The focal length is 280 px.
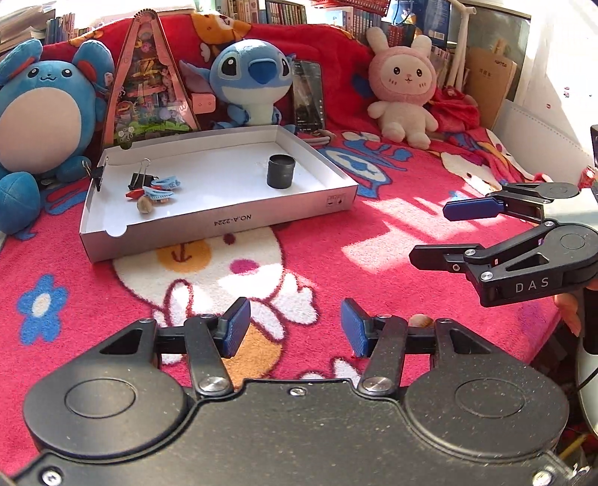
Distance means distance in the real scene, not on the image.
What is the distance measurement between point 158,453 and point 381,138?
0.630 meters

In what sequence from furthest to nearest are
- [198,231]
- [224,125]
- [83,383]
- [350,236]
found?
[224,125] > [350,236] > [198,231] > [83,383]

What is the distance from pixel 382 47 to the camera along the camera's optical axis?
54.1 centimetres

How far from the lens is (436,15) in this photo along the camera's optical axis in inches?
21.15

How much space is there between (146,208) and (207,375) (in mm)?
258

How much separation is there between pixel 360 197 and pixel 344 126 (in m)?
0.301

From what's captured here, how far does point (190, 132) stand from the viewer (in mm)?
407

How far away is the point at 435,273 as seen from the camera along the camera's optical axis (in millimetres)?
266

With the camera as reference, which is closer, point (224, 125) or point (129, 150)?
point (129, 150)

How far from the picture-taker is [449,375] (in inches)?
2.25

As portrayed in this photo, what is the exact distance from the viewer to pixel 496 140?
0.558 meters

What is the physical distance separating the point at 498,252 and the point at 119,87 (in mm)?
471

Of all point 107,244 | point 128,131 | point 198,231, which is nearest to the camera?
point 107,244

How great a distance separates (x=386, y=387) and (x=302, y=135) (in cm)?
52.5

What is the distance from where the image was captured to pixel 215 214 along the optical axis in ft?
0.808

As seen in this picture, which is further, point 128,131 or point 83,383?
point 128,131

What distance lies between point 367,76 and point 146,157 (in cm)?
53.2

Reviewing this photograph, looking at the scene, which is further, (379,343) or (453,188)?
(453,188)

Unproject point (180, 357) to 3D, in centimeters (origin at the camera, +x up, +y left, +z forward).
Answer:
(-8.3, 7.9, 16.4)

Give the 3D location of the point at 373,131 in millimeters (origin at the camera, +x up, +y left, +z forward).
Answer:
(237, -175, 593)

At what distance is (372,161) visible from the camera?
1.517ft

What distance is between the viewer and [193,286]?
0.214 m

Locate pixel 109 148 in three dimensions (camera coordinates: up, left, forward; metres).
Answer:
(0.131, 0.283, 0.338)
